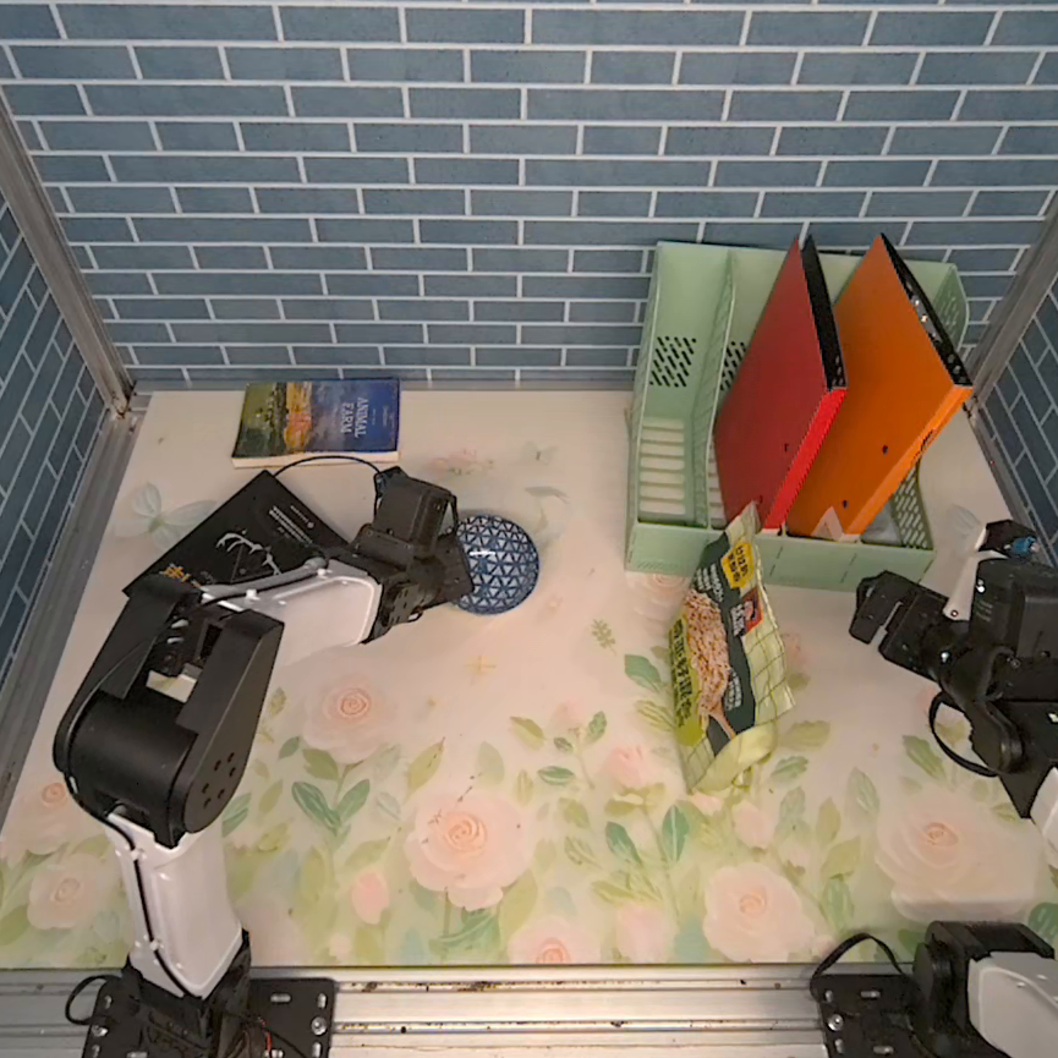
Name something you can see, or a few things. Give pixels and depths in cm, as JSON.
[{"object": "green oats bag", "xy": [730, 694], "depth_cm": 81.0}, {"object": "red folder", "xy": [774, 418], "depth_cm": 83.2}, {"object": "mint green file rack", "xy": [701, 306], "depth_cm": 106.4}]
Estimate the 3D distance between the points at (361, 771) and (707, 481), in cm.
52.6
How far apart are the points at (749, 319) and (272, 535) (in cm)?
60.8
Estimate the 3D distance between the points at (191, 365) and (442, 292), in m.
0.379
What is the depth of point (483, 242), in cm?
109.2
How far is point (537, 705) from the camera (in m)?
0.935
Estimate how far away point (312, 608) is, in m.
0.621
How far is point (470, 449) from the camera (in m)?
1.156
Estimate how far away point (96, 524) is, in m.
1.109
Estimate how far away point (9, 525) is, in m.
1.012
